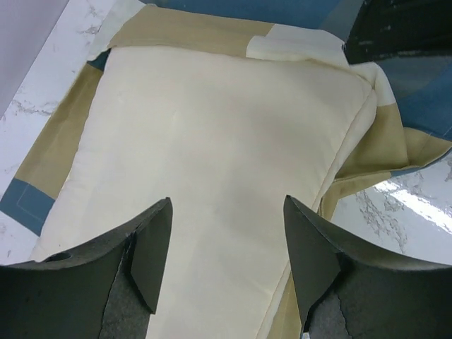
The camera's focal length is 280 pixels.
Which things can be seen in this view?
pillow, colour-blocked cloth, white surface, black gripper parts
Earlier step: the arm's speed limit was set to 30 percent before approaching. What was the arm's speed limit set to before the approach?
It was set to 30 percent.
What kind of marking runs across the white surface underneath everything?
grey marble-like veins
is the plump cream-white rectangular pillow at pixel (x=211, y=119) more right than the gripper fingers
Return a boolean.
False
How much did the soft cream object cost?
The photo doesn't show its price, so I can't tell.
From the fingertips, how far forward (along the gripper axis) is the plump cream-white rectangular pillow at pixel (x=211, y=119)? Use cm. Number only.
11.4
